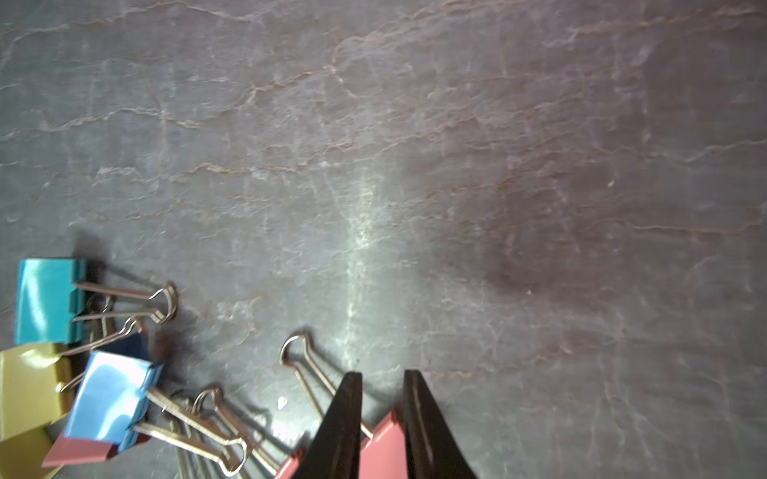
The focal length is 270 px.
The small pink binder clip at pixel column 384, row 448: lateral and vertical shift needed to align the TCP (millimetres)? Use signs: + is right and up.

+2, -61

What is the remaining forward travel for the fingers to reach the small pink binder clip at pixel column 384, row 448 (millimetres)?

14

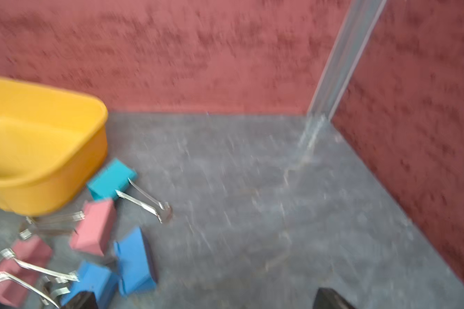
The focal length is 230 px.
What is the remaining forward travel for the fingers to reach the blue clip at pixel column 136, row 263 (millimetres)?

102

